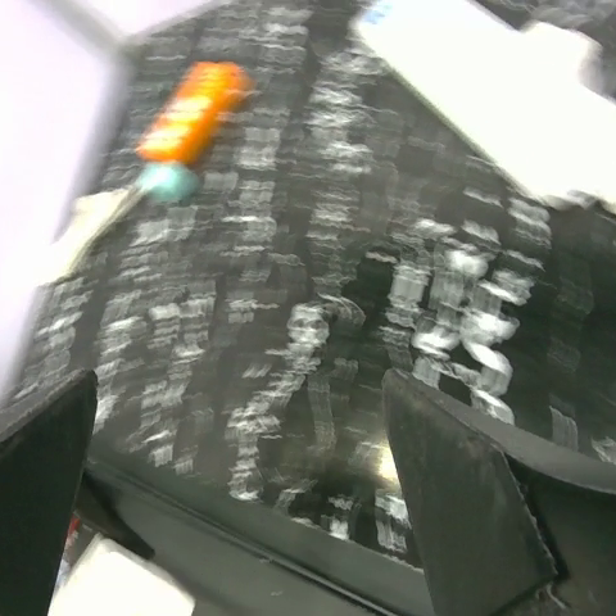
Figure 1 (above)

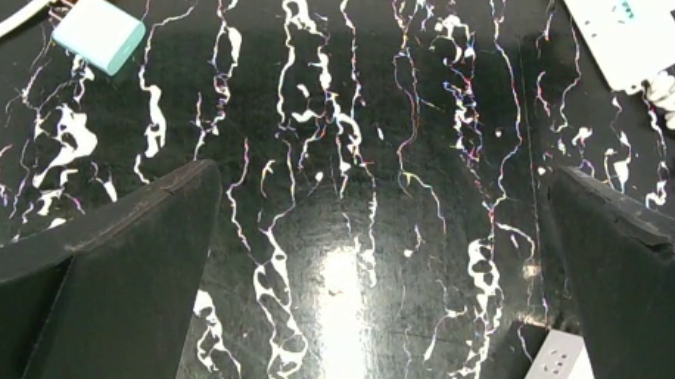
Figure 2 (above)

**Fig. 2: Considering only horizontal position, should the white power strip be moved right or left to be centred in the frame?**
Left.

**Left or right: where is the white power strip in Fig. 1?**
Right.

